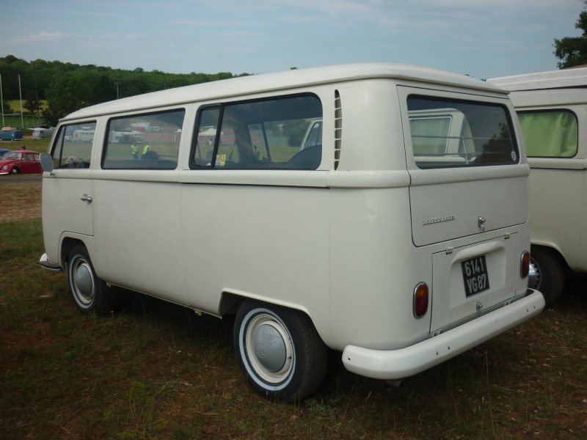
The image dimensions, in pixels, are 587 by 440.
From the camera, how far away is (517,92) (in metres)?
5.89

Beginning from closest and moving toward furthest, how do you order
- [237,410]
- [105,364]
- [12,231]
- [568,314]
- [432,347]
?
[432,347]
[237,410]
[105,364]
[568,314]
[12,231]

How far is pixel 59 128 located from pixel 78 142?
1.67ft

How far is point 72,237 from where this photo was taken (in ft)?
18.3

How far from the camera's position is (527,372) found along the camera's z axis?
422 centimetres

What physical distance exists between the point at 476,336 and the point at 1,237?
30.3 ft

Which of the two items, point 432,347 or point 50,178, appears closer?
point 432,347

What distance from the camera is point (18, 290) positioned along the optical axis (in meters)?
6.66

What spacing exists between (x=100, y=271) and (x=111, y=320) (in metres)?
0.56

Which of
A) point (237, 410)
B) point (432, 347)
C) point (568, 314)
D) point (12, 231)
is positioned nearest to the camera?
point (432, 347)

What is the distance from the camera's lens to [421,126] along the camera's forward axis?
138 inches

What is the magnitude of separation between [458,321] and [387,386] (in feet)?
2.75

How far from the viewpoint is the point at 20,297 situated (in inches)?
251

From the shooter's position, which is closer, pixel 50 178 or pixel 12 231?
pixel 50 178

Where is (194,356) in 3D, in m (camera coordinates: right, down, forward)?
(-0.82, 1.13, 4.63)

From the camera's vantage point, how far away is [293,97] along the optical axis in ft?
11.4

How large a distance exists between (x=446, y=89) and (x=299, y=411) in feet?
7.36

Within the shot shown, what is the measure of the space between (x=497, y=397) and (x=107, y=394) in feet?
8.91

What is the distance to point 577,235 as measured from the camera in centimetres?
531

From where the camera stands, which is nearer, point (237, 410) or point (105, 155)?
point (237, 410)

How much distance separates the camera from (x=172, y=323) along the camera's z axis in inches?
214

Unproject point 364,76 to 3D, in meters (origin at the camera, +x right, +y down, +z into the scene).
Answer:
(0.39, -0.79, 3.07)

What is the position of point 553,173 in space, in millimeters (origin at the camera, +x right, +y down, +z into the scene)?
(2555, -458, 5477)
